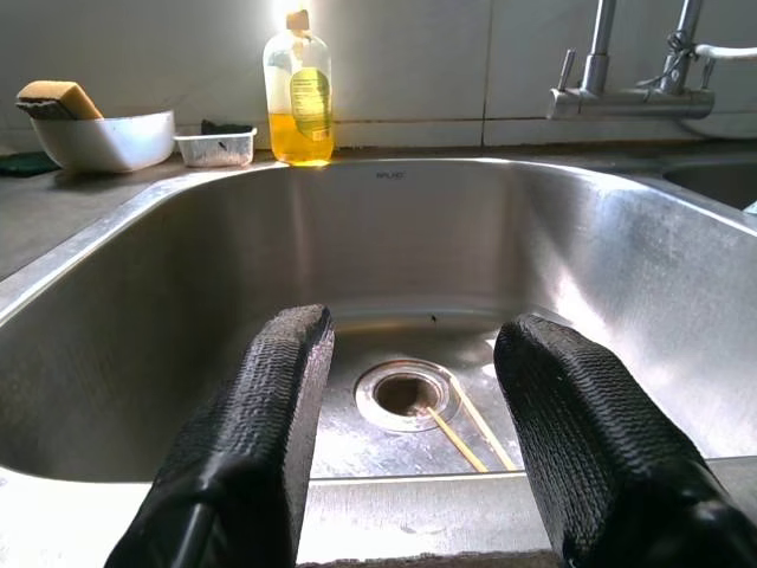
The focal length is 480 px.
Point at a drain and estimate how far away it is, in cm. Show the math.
Location: (395, 391)
Edges: (355, 395), (455, 395)
Size in the image = 455 - 355 = 100 px
Real size ~ 10.1 cm
Distance from the camera = focal length * real size / size in the image = 480 * 10.1 / 100 = 48.5 cm
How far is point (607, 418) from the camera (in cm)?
6.4
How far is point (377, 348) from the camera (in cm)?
54.3
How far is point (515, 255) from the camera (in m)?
0.542
